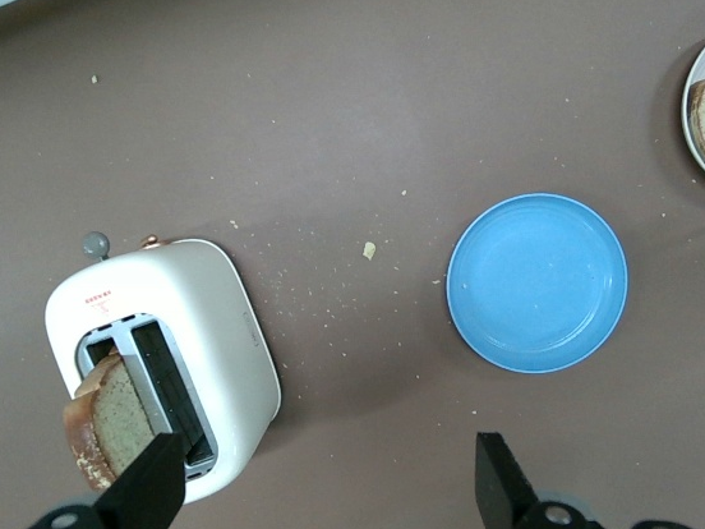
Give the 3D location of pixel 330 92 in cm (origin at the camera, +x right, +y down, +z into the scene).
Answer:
(-2.4, -19.0, 54.3)

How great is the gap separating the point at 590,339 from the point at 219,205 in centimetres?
44.4

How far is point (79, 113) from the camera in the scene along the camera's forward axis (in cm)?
55.5

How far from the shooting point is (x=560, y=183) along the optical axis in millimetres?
545

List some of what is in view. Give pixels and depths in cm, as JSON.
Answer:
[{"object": "white toaster", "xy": [206, 326], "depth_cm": 42.6}, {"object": "blue plate", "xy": [538, 281], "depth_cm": 55.3}, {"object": "brown desk", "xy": [335, 84], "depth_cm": 54.2}]

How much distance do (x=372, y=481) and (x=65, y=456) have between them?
37.0cm

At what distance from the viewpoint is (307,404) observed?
1.915 ft

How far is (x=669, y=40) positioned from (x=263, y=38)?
17.49 inches

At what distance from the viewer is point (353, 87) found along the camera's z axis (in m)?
0.542

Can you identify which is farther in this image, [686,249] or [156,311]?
[686,249]

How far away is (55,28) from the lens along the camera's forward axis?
1.792ft

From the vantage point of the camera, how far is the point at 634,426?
0.572 meters

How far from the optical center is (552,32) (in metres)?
0.528

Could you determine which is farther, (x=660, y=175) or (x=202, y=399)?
(x=660, y=175)

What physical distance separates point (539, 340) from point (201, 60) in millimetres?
492

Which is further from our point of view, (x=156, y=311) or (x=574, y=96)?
(x=574, y=96)

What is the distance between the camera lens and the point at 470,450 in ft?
1.911

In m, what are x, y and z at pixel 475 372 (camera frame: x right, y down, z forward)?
(0.143, 0.125, 0.572)
